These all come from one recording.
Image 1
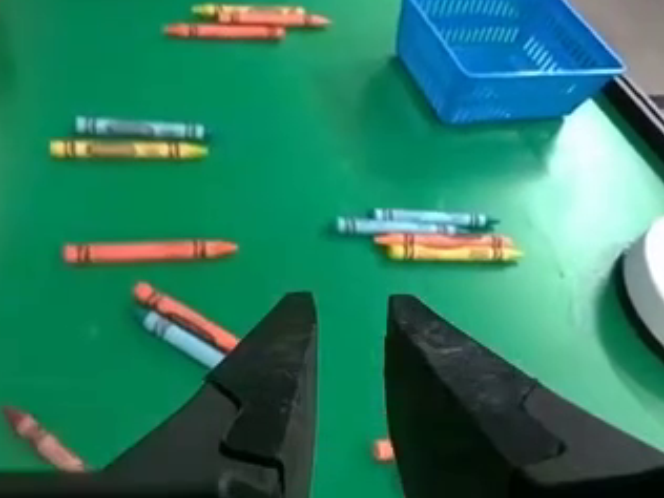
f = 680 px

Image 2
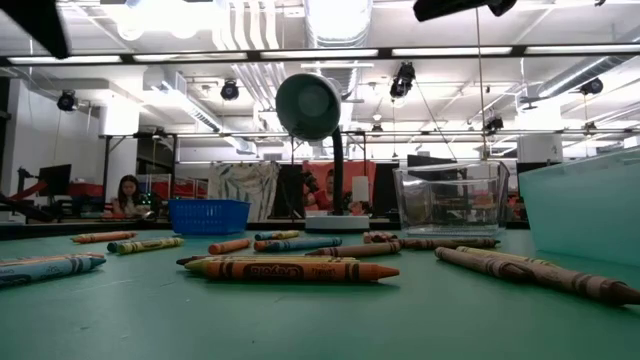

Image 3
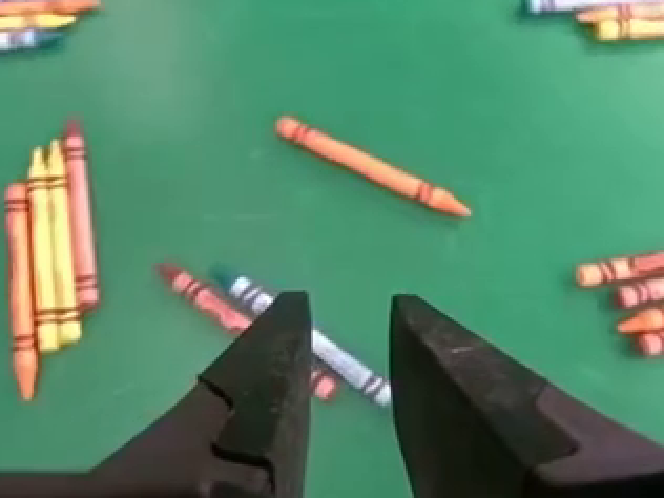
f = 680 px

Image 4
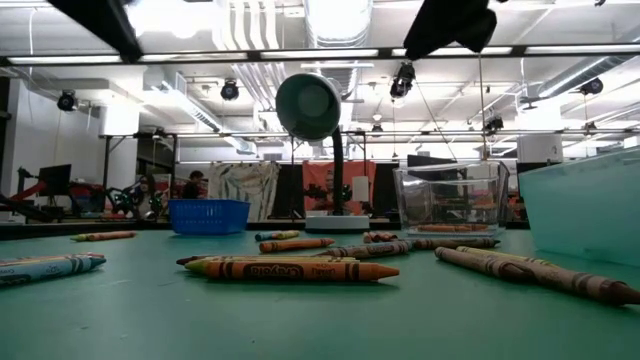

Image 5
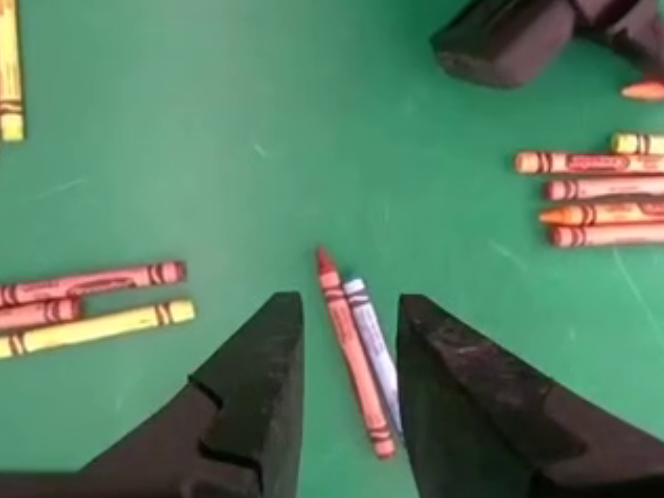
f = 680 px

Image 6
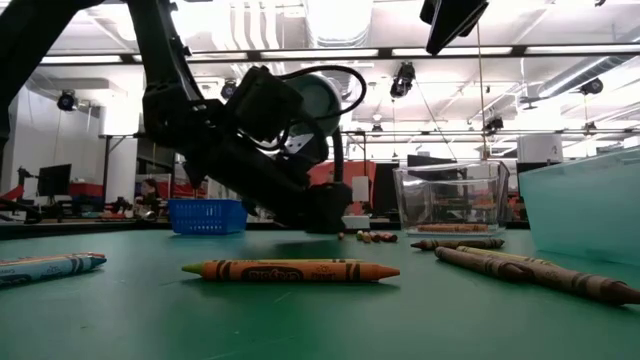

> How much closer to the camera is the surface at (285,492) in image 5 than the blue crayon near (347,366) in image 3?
7.8 inches
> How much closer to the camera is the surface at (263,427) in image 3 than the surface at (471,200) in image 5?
9.3 inches
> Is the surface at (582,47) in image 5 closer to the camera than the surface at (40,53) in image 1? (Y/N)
Y
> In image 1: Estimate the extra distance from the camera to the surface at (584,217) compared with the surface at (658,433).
roughly 3.8 inches
